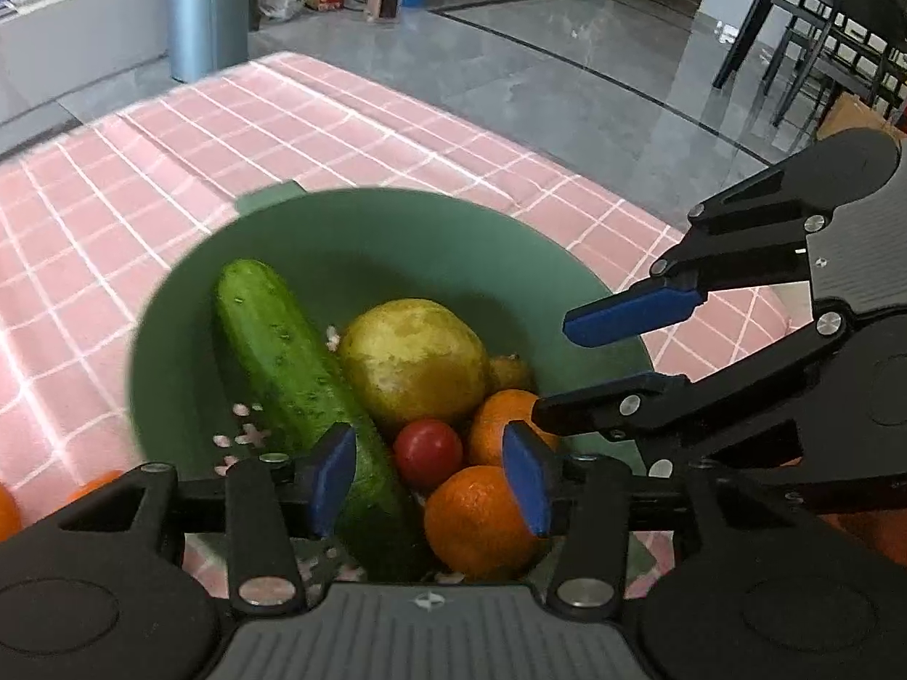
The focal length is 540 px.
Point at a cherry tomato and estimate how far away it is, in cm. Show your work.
Pixel: (427, 453)
Opposite edges: (400, 474), (454, 430)
Size in pixels = sqrt((454 - 400)**2 + (474 - 430)**2) = 70 px
True size ~ 2.8 cm
Depth = focal length * true size / size in pixels = 540 * 2.8 / 70 = 21.6 cm
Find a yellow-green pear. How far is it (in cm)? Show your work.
Pixel: (416, 357)
Opposite edges: (393, 300), (468, 420)
Size in pixels = sqrt((468 - 393)**2 + (420 - 300)**2) = 142 px
True size ~ 6.1 cm
Depth = focal length * true size / size in pixels = 540 * 6.1 / 142 = 23.2 cm
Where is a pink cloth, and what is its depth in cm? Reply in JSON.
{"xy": [62, 225], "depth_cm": 32.0}
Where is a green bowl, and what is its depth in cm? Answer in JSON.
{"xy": [354, 225], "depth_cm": 26.1}
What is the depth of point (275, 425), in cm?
19.8
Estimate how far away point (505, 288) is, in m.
0.27
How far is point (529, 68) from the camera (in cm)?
176.6
